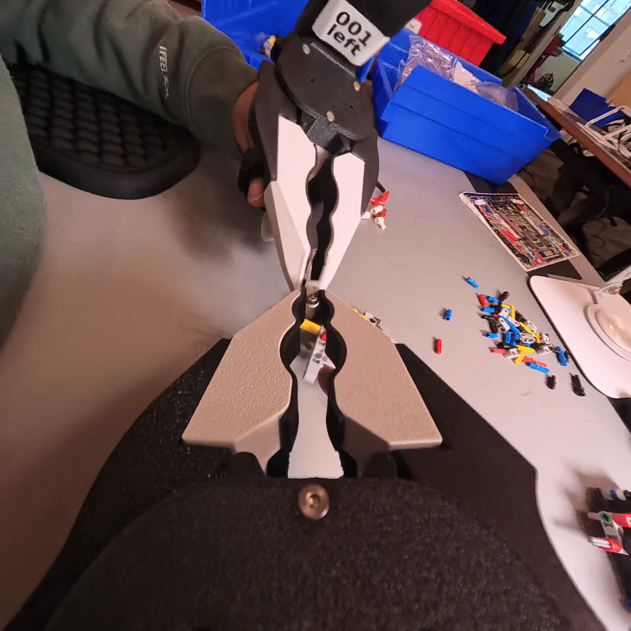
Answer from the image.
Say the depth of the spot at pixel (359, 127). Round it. 18 centimetres.
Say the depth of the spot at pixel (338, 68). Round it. 18 centimetres.
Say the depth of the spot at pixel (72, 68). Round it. 24 centimetres.
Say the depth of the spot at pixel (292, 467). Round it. 16 centimetres.
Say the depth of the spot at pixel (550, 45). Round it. 411 centimetres.
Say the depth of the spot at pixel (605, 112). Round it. 156 centimetres.
